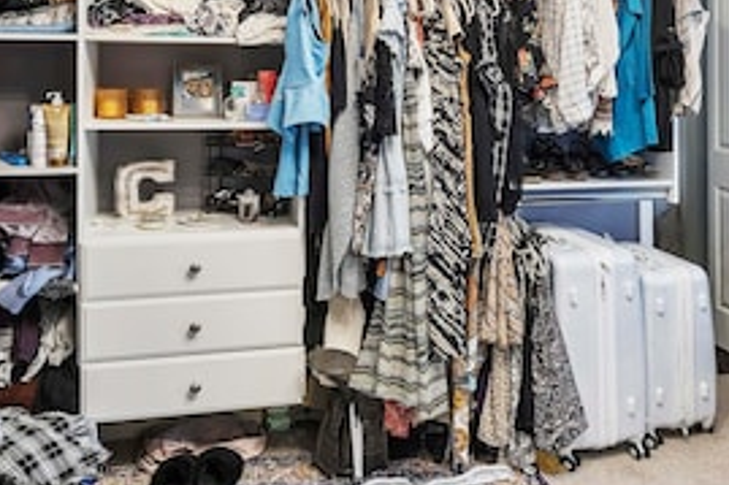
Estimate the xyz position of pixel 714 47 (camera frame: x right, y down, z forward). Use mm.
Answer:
(1658, -927, 4136)

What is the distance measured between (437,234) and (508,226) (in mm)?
286

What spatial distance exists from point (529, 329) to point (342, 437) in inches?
28.7

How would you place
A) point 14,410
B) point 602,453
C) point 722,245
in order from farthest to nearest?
point 722,245 > point 602,453 > point 14,410

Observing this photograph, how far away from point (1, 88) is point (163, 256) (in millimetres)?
898

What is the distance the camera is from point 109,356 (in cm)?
284

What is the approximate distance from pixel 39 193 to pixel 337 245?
1.04 metres

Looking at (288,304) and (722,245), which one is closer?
(288,304)

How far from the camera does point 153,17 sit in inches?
114

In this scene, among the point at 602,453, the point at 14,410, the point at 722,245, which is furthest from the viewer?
the point at 722,245

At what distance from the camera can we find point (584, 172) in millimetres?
3390

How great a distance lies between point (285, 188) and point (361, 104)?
0.36 m

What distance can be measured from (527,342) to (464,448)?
0.41m

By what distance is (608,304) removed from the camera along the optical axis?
306cm

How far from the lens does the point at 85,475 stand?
8.37ft

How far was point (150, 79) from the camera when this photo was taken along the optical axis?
3224 millimetres

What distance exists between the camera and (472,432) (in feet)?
10.1

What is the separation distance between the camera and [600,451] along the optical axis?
318 cm

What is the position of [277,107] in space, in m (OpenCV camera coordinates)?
(-0.28, -0.44, 2.83)

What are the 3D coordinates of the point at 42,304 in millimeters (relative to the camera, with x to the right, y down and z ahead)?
(-1082, 206, 3025)

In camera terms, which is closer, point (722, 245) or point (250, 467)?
point (250, 467)

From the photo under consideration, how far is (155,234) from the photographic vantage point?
2.91m
